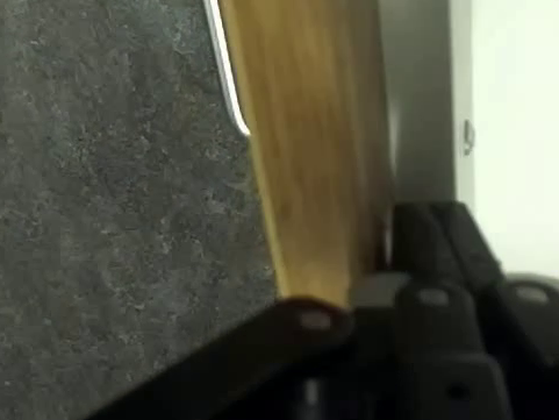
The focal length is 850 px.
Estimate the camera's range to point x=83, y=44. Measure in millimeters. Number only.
1210
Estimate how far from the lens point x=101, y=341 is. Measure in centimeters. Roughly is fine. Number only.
165
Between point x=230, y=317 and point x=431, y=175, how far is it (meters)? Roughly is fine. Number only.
1.35
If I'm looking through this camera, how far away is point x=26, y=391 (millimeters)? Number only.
1819
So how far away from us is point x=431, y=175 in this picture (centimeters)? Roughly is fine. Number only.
18
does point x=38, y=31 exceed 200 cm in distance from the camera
No.
